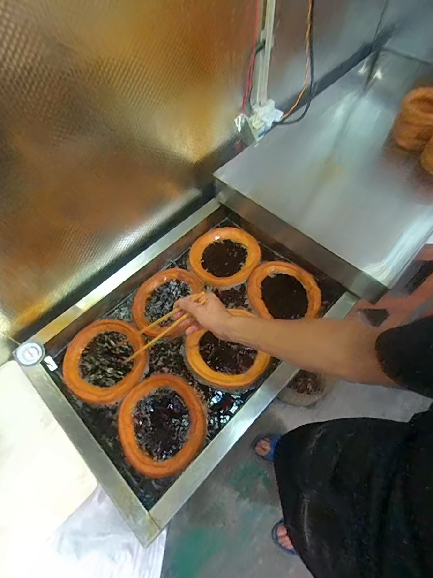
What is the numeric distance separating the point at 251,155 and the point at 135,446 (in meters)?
0.995

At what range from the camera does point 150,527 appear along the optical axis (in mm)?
625

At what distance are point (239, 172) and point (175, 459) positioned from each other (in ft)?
3.283

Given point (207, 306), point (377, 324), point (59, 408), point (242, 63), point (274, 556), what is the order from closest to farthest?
point (207, 306), point (59, 408), point (242, 63), point (274, 556), point (377, 324)

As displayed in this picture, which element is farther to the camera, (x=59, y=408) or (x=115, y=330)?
(x=115, y=330)

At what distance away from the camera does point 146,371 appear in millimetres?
849

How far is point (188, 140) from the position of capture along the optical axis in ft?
2.917

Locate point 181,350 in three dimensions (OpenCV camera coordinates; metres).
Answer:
(-0.098, 0.173, 0.852)

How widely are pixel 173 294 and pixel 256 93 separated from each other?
0.690 metres

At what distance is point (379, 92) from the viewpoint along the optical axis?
60.90 inches

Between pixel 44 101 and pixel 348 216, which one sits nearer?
pixel 44 101

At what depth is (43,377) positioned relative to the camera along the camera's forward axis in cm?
77.9

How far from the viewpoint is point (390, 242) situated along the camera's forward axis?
4.716 ft

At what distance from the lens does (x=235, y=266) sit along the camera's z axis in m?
1.047

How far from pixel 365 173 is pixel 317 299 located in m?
0.579

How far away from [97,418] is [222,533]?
34.02 inches

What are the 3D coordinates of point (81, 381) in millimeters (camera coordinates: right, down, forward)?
(-371, 253, 832)

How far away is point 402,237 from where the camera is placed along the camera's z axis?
143.9 centimetres

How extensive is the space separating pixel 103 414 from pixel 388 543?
0.664 m

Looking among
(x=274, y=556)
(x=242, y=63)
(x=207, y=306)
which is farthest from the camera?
(x=274, y=556)

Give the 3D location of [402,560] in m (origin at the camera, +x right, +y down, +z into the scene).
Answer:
(0.229, 0.334, 0.373)

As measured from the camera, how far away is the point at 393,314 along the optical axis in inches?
55.35

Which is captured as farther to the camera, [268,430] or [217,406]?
[268,430]
